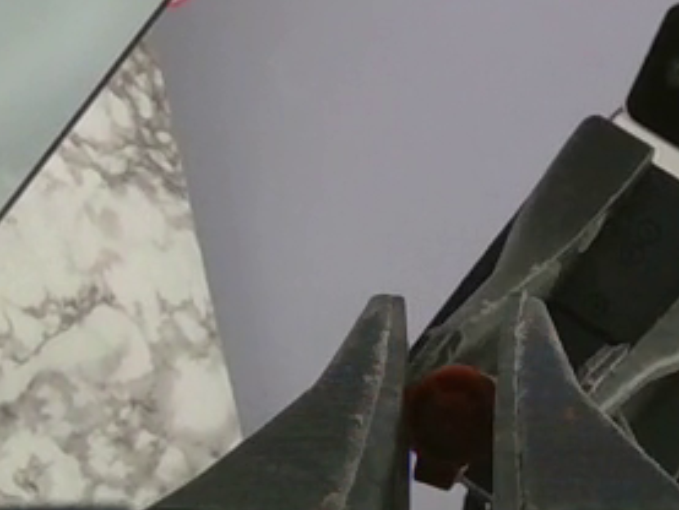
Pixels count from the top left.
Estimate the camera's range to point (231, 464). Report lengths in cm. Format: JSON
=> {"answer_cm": 9.2}
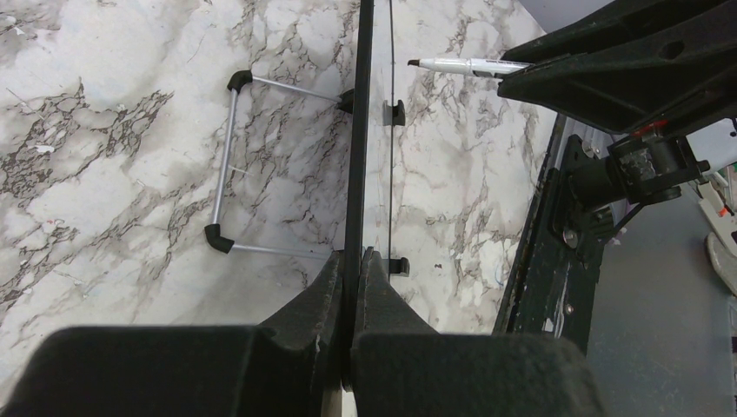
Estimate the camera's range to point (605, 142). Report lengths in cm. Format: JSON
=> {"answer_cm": 63.1}
